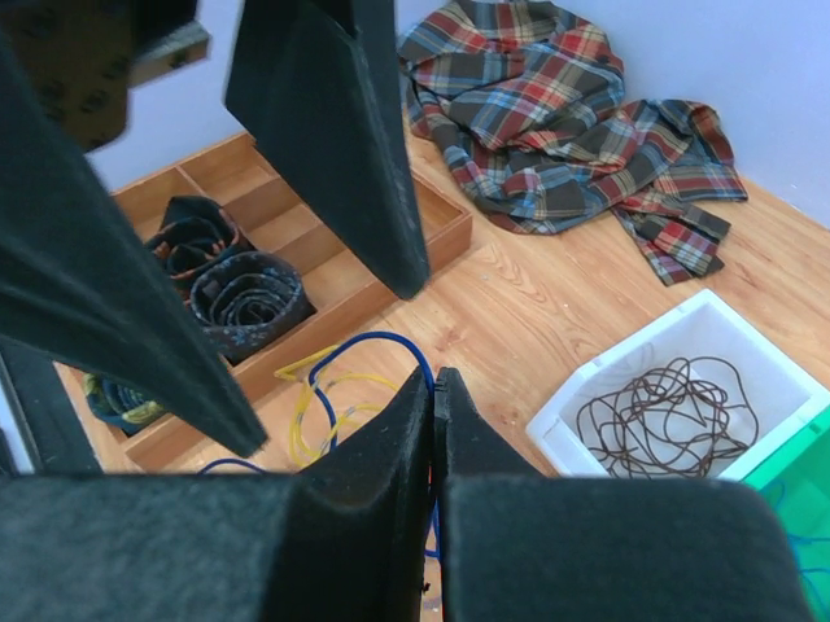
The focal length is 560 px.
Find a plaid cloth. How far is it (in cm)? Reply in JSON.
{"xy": [559, 154], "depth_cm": 61.8}
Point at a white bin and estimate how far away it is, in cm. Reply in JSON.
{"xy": [700, 329], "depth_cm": 44.8}
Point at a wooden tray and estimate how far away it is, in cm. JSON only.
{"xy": [226, 174], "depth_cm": 59.2}
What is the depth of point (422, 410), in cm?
10.9
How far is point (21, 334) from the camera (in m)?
0.11
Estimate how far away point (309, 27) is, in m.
0.12
